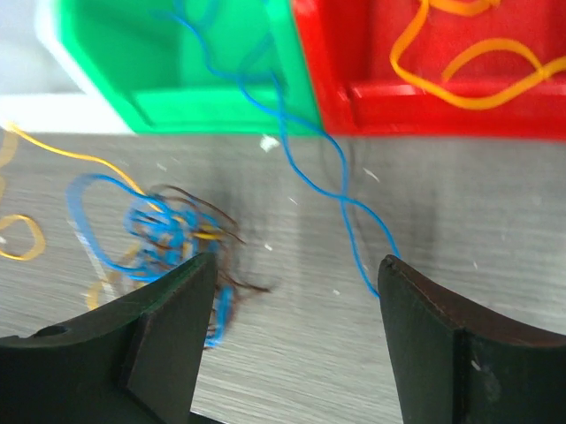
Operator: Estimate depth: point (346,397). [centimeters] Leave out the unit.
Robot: 22.3
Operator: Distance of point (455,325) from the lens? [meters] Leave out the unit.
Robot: 0.077
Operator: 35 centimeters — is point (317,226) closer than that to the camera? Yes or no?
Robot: Yes
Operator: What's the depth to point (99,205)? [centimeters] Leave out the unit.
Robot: 29.5
